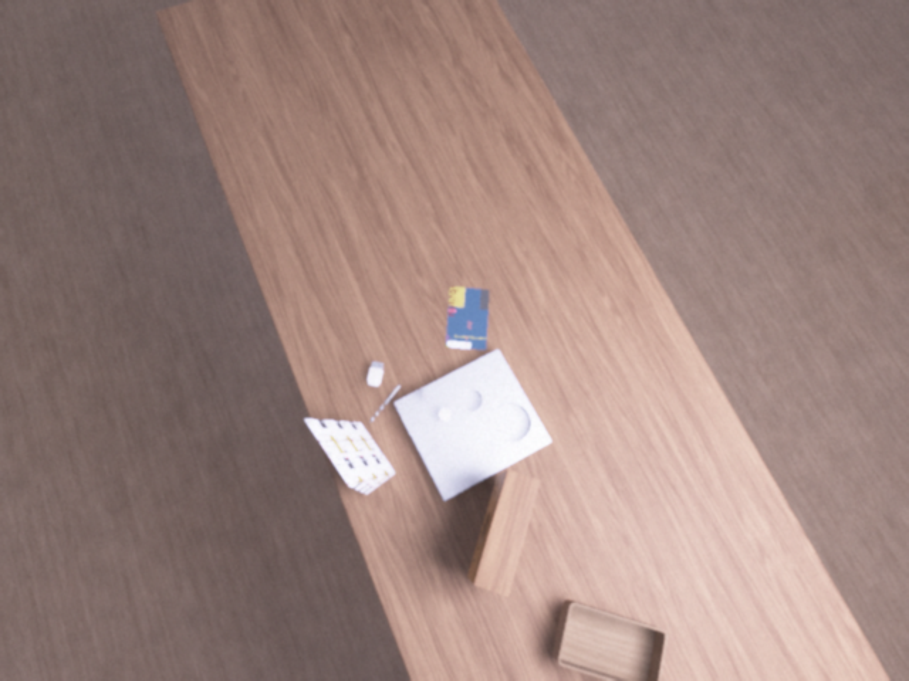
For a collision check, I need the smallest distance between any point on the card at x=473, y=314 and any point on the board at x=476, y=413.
1 cm
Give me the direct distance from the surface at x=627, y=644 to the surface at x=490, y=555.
22 cm
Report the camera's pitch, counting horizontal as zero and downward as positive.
73 degrees
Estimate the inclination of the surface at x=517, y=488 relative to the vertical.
90 degrees
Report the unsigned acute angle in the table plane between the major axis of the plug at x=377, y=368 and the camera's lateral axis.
80 degrees
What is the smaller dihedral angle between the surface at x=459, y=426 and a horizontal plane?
0 degrees
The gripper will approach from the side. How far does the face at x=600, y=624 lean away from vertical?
90 degrees
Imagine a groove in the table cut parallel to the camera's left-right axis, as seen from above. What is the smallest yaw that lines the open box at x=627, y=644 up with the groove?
16 degrees
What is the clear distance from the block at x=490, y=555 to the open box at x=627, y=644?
8 cm
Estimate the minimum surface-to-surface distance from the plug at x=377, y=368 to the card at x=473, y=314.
9 cm
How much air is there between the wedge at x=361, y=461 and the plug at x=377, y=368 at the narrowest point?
5 cm
